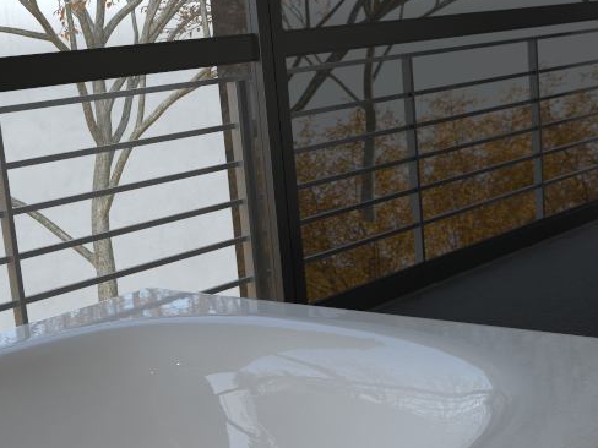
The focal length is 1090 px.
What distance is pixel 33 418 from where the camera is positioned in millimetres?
2047

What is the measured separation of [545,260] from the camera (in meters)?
3.21

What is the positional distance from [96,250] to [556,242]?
1638 centimetres

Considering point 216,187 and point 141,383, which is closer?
point 141,383

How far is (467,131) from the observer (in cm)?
330

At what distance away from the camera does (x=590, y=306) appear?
10.3ft

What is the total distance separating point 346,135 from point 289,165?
0.27 m

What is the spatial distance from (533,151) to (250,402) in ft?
4.69

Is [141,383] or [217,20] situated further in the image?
[217,20]

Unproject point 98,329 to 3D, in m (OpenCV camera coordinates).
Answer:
(-0.41, 0.22, 2.20)

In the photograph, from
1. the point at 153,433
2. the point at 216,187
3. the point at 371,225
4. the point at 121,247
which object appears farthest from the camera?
the point at 216,187

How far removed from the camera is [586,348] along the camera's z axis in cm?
179

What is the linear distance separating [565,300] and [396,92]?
0.82 metres

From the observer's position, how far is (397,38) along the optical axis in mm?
3395

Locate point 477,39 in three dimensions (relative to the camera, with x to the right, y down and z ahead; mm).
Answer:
(510, -531, 3222)

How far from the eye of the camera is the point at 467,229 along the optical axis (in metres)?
3.36

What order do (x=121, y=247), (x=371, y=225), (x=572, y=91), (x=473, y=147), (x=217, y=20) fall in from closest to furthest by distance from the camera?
(x=572, y=91)
(x=473, y=147)
(x=371, y=225)
(x=121, y=247)
(x=217, y=20)

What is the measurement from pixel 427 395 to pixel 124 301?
0.87 meters

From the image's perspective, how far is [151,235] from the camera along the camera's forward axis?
203 inches

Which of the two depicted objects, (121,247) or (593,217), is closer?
(593,217)

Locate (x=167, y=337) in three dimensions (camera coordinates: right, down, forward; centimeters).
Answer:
(-27, 23, 219)

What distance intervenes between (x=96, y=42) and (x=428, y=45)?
14.9m

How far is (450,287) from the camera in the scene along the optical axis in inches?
135
